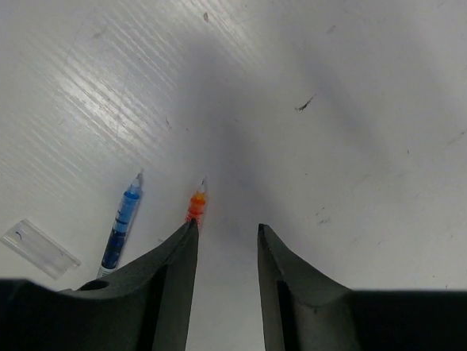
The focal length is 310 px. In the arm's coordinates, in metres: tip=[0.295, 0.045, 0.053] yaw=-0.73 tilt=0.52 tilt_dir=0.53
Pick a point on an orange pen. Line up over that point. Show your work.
Orange pen: at (198, 200)
Spot straight below the gripper: (218, 193)
Error right in the picture: about -0.014 m
Error up in the picture: about -0.003 m
Picture right, in the arm's axes = (cos(yaw), sin(yaw)) = (cos(-0.73), sin(-0.73)) = (0.745, -0.667)
Picture up, in the arm's axes = (-sin(yaw), cos(yaw)) = (0.667, 0.745)
Move = error right * picture right + error up * picture up = -0.014 * (0.745, -0.667) + (-0.003) * (0.667, 0.745) = (-0.012, 0.007) m
Goal = tip + move = (0.295, 0.045) + (-0.012, 0.007) = (0.283, 0.052) m
Length of the move = sqrt((-0.012)^2 + 0.007^2) = 0.014 m
Lined up before the move (within 0.02 m)? 0.014 < 0.02, so yes
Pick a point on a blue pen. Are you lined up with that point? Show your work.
Blue pen: at (129, 202)
Spot straight below the gripper: (218, 193)
Error right in the picture: about -0.053 m
Error up in the picture: about -0.001 m
Picture right, in the arm's axes = (cos(yaw), sin(yaw)) = (cos(-0.73), sin(-0.73)) = (0.745, -0.667)
Picture up, in the arm's axes = (-sin(yaw), cos(yaw)) = (0.667, 0.745)
Move = error right * picture right + error up * picture up = -0.053 * (0.745, -0.667) + (-0.001) * (0.667, 0.745) = (-0.040, 0.035) m
Goal = tip + move = (0.295, 0.045) + (-0.040, 0.035) = (0.255, 0.080) m
Length of the move = sqrt((-0.040)^2 + 0.035^2) = 0.053 m
Lined up (within 0.02 m)? 0.053 >= 0.02, so no
